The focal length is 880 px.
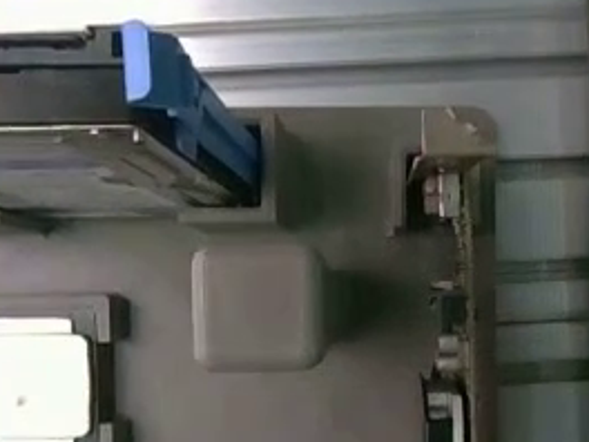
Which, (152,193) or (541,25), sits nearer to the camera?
(152,193)

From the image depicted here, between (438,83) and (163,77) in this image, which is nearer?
(163,77)

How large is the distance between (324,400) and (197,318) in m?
0.144

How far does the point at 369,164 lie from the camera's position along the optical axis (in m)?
0.341

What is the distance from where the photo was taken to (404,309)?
335mm

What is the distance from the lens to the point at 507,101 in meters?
0.342

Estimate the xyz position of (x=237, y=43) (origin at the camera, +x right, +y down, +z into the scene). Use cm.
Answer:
(-2.0, -6.8, 35.9)

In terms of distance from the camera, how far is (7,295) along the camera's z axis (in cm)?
34.7

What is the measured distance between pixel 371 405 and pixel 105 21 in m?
0.181

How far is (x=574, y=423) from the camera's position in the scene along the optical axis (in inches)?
12.88

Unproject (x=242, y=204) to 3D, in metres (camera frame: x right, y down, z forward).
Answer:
(-0.017, -0.005, 0.307)

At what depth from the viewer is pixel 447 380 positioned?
0.266 meters

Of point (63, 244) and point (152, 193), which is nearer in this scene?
point (152, 193)

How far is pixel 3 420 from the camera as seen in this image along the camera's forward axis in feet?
1.094

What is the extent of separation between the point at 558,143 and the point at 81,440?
21.2cm

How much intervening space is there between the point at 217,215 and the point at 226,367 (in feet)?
0.378

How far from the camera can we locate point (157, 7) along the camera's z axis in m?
0.365

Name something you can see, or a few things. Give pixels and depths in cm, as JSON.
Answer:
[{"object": "gpu", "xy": [451, 434], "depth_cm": 25.3}]
